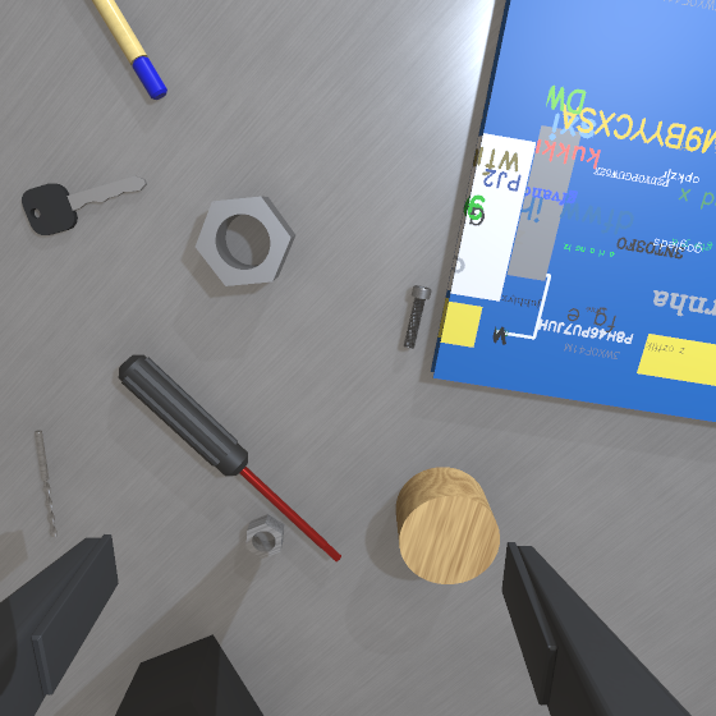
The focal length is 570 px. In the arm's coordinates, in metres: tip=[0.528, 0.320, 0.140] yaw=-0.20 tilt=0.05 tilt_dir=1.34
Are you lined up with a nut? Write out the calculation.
Nut: at (219, 247)
Going straight down, the gripper lands at: (336, 375)
Error right in the image ≈ -0.046 m
Error up in the image ≈ 0.055 m
Image right, in the arm's axes = (cos(yaw), sin(yaw)) = (cos(-0.20), sin(-0.20)) = (0.980, -0.199)
Image up, in the arm's axes = (-sin(yaw), cos(yaw)) = (0.199, 0.980)
Move = error right × image right + error up × image up = -0.046 × (0.980, -0.199) + 0.055 × (0.199, 0.980) = (-0.034, 0.063) m
Goal = tip + move = (0.528, 0.320) + (-0.034, 0.063) = (0.494, 0.383) m
Length of the move = √((-0.034)² + 0.063²) = 0.072 m
Lined up (within 0.02 m)? 0.072 ≥ 0.02, so no
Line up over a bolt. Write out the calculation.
Bolt: at (416, 313)
Going straight down, the gripper lands at: (336, 375)
Error right in the image ≈ 0.033 m
Error up in the image ≈ 0.029 m
Image right, in the arm's axes = (cos(yaw), sin(yaw)) = (cos(-0.20), sin(-0.20)) = (0.980, -0.199)
Image up, in the arm's axes = (-sin(yaw), cos(yaw)) = (0.199, 0.980)
Move = error right × image right + error up × image up = 0.033 × (0.980, -0.199) + 0.029 × (0.199, 0.980) = (0.038, 0.022) m
Goal = tip + move = (0.528, 0.320) + (0.038, 0.022) = (0.566, 0.342) m
Length of the move = √(0.038² + 0.022²) = 0.044 m
Already lined up (within 0.02 m)? 0.044 ≥ 0.02, so no
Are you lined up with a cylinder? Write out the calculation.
Cylinder: at (445, 526)
Going straight down, the gripper lands at: (336, 375)
Error right in the image ≈ 0.047 m
Error up in the image ≈ -0.057 m
Image right, in the arm's axes = (cos(yaw), sin(yaw)) = (cos(-0.20), sin(-0.20)) = (0.980, -0.199)
Image up, in the arm's axes = (-sin(yaw), cos(yaw)) = (0.199, 0.980)
Move = error right × image right + error up × image up = 0.047 × (0.980, -0.199) + (-0.057) × (0.199, 0.980) = (0.035, -0.065) m
Goal = tip + move = (0.528, 0.320) + (0.035, -0.065) = (0.563, 0.255) m
Length of the move = √(0.035² + (-0.065)²) = 0.074 m
Lined up (within 0.02 m)? 0.074 ≥ 0.02, so no
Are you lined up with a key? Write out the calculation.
Key: at (65, 203)
Going straight down, the gripper lands at: (336, 375)
Error right in the image ≈ -0.108 m
Error up in the image ≈ 0.071 m
Image right, in the arm's axes = (cos(yaw), sin(yaw)) = (cos(-0.20), sin(-0.20)) = (0.980, -0.199)
Image up, in the arm's axes = (-sin(yaw), cos(yaw)) = (0.199, 0.980)
Move = error right × image right + error up × image up = -0.108 × (0.980, -0.199) + 0.071 × (0.199, 0.980) = (-0.092, 0.091) m
Goal = tip + move = (0.528, 0.320) + (-0.092, 0.091) = (0.436, 0.411) m
Length of the move = √((-0.092)² + 0.091²) = 0.129 m
Lined up (within 0.02 m)? 0.129 ≥ 0.02, so no
